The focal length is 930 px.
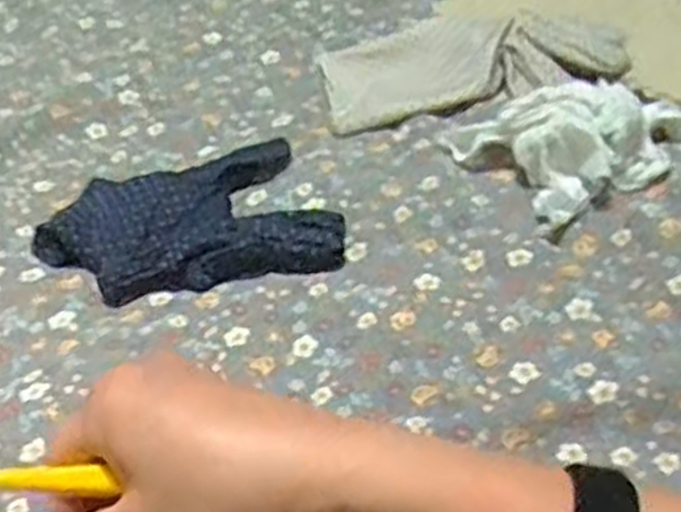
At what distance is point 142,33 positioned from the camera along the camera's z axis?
2.211ft

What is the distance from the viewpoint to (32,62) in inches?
26.15

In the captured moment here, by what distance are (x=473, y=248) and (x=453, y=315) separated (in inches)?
1.86

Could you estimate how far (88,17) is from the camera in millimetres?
692

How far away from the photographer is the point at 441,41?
597 millimetres

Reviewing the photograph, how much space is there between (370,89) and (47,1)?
11.30 inches

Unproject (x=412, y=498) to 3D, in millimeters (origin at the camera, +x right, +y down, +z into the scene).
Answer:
(24, 81, 307)

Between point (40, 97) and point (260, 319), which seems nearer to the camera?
point (260, 319)

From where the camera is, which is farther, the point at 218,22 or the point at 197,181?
the point at 218,22

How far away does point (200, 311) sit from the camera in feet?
1.557

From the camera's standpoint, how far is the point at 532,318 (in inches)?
17.78

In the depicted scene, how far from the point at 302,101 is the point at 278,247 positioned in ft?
0.483

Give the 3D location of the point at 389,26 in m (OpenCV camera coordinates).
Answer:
(0.033, -0.156, 0.646)

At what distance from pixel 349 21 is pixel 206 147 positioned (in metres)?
0.154

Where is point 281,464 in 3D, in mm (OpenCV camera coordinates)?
(-21, 73, 320)

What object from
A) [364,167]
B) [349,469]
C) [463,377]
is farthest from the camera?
[364,167]

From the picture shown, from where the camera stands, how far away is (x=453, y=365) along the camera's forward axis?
1.417 feet

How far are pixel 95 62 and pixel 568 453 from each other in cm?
42.1

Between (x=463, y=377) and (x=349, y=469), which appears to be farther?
(x=463, y=377)

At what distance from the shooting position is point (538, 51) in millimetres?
565

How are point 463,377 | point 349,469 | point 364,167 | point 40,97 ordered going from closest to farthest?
point 349,469
point 463,377
point 364,167
point 40,97

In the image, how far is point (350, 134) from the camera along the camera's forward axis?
57.1cm

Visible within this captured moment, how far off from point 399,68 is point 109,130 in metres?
0.193
